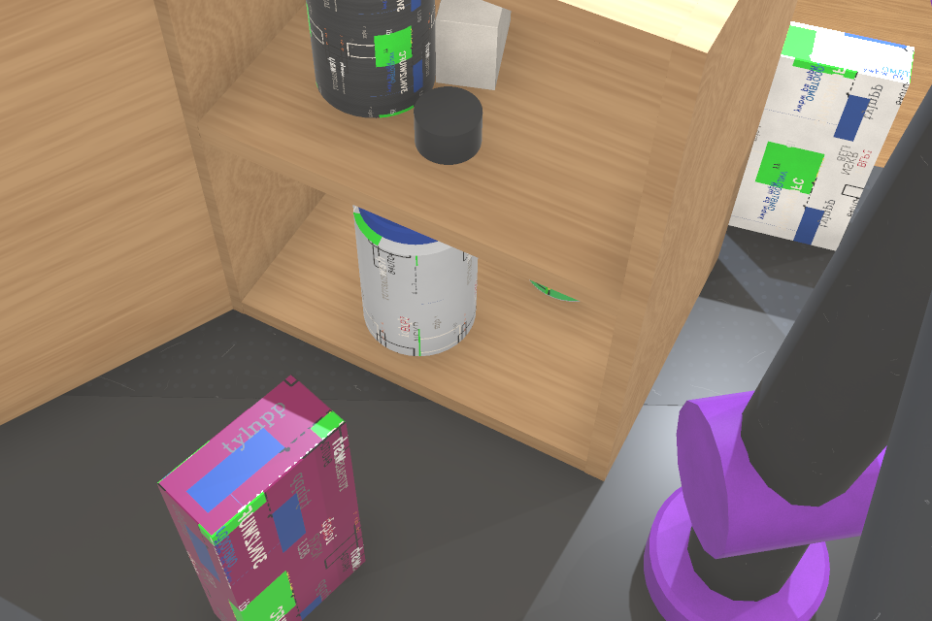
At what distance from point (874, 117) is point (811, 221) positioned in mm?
118

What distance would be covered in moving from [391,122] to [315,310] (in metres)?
0.198

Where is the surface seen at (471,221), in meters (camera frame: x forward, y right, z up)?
(0.680, 0.003, 0.051)

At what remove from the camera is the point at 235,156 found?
0.780m

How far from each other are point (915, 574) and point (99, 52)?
1.668ft

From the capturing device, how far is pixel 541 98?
0.737 meters

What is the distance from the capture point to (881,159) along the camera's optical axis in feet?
6.923

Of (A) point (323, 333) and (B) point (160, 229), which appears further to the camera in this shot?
(A) point (323, 333)

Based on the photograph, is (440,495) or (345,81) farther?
(440,495)

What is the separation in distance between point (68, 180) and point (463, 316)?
277 millimetres

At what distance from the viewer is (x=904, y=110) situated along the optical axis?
218.0cm

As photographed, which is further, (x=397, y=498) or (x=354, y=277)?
(x=354, y=277)

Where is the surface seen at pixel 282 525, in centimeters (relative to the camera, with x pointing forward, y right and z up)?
(64.3, -9.9, -11.6)

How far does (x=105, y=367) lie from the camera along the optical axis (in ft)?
2.784

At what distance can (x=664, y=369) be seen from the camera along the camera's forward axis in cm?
86.5

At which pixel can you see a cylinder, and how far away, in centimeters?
(448, 125), 68.9 centimeters

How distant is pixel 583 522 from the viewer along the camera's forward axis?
31.33 inches

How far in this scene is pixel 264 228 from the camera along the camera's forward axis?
2.828ft
